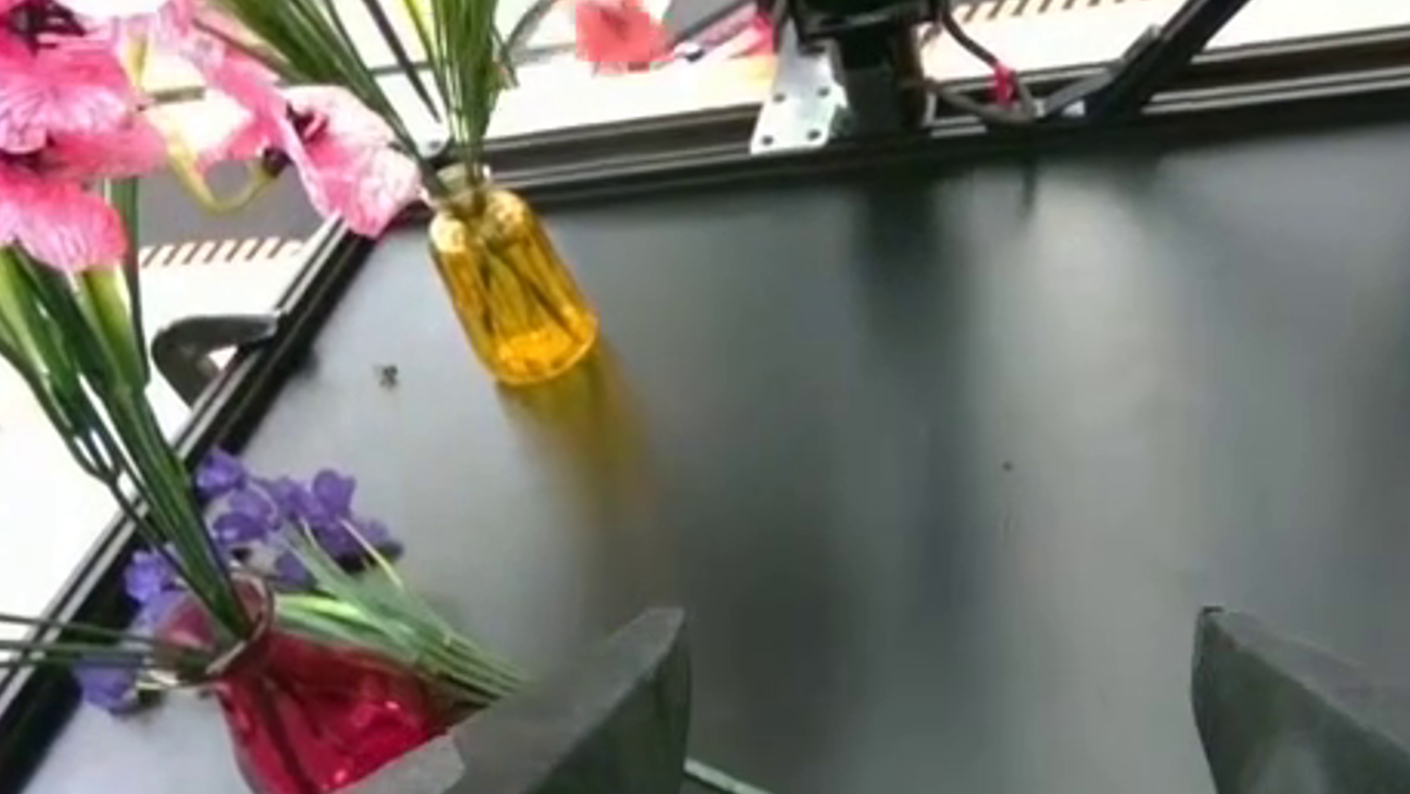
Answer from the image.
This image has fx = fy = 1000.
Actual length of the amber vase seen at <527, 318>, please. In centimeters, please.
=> 11 cm
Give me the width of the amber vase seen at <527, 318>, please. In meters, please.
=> 0.06 m
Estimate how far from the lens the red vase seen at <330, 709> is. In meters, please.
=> 0.36 m
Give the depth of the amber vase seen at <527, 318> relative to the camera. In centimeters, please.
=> 52 cm
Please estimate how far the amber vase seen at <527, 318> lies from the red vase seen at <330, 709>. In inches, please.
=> 9 in
